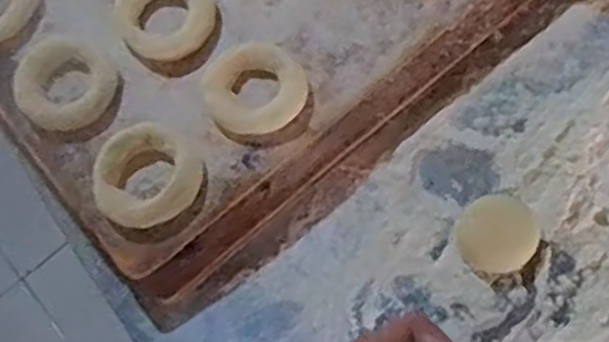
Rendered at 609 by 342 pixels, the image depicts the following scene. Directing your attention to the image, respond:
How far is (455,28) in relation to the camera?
1.926ft

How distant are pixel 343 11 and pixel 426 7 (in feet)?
0.213

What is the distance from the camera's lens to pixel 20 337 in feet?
5.320

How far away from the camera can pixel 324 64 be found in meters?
0.577

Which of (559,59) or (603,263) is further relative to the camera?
(559,59)

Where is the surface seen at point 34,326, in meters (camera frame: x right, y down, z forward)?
(-0.550, 0.317, 1.624)

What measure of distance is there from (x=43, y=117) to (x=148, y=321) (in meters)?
0.173

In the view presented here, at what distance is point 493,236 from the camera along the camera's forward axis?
56.6 centimetres

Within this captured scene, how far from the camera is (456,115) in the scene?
1.964 feet

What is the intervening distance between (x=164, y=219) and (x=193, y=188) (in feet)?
0.096

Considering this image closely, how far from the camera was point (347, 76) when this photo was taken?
575mm

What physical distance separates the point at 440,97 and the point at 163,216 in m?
0.233

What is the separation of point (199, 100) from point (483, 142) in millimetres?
223

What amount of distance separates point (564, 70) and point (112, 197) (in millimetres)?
363

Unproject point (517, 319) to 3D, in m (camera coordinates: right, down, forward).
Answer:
(0.156, 0.109, 0.552)

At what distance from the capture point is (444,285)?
1.855ft

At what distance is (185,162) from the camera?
0.562 m

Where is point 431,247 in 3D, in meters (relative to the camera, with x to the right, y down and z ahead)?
(0.096, 0.058, 0.575)

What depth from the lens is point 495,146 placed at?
589mm
